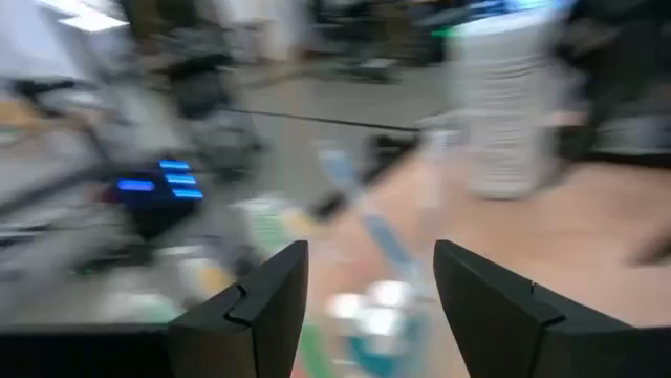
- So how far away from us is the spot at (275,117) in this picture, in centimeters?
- Estimated at 405.1 centimeters.
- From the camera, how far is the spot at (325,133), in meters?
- That's 3.230 meters.
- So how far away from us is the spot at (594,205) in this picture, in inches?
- About 15.8 inches from the camera.
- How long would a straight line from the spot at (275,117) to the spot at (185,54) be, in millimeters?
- Approximately 1836 millimeters.
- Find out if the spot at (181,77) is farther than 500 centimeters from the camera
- No.
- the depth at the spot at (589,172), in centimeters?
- About 45.8 centimeters.
